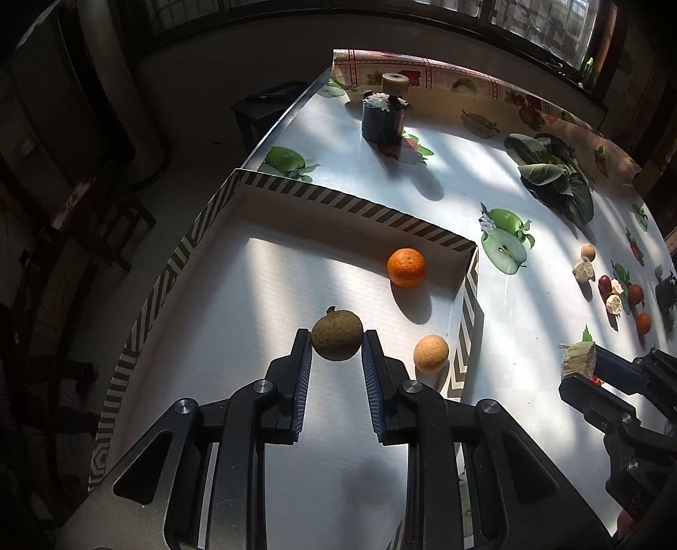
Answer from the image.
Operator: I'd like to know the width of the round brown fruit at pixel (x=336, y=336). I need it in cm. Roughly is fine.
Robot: Roughly 2 cm.
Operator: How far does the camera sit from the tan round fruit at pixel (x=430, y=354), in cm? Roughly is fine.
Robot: About 16 cm from the camera.
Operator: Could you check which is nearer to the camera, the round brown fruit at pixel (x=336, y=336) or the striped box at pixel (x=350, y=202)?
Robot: The round brown fruit is closer to the camera.
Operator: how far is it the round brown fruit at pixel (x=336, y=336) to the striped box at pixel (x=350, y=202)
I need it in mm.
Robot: It's about 128 mm.
